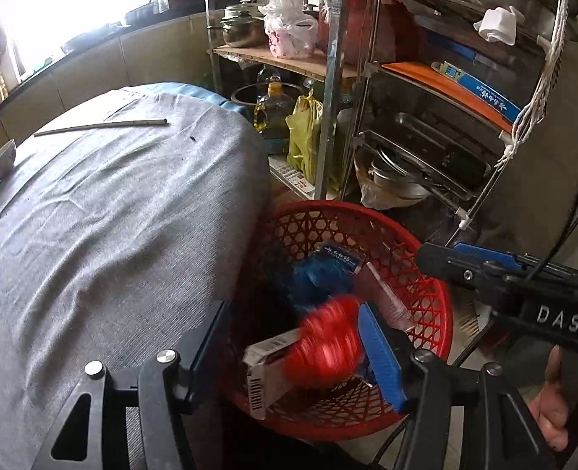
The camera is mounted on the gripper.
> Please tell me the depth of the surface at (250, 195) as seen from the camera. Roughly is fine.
0.23 metres
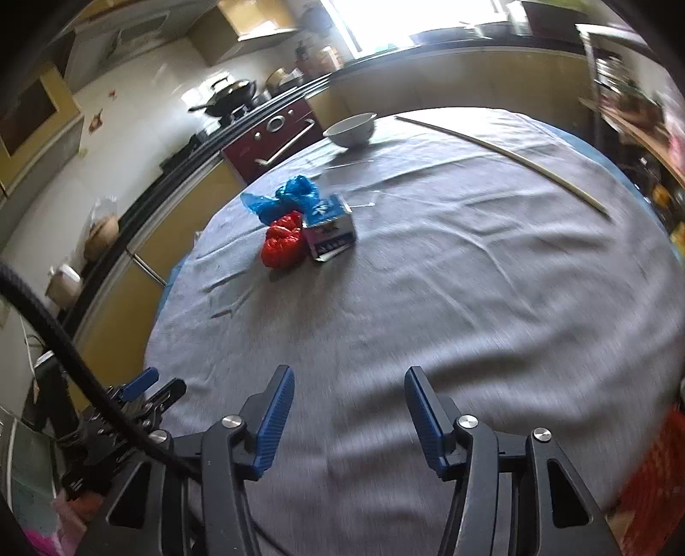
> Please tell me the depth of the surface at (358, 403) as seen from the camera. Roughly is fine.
0.19 metres
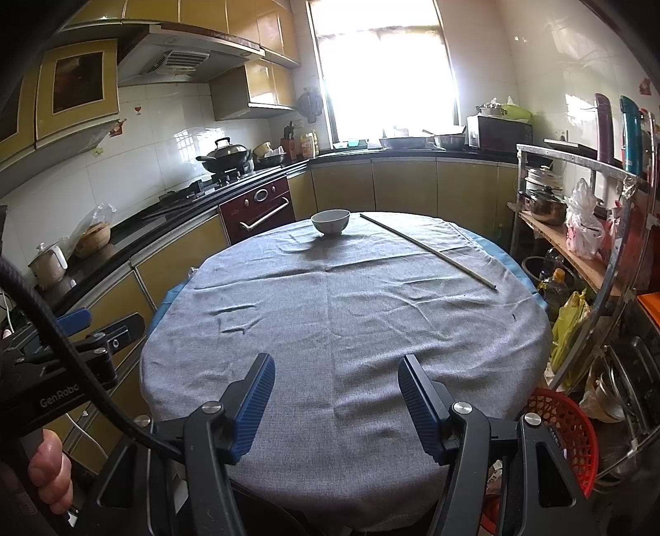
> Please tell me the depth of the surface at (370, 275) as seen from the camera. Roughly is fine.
0.52 metres
